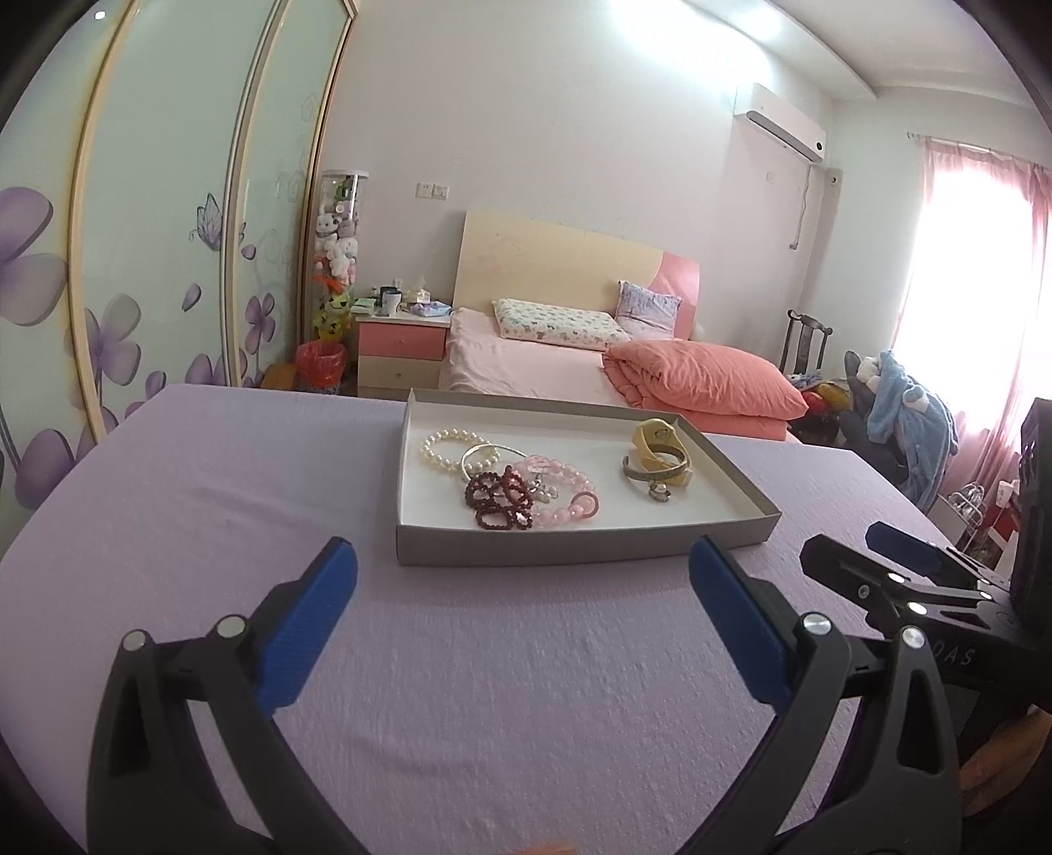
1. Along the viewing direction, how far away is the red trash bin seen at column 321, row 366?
approx. 172.8cm
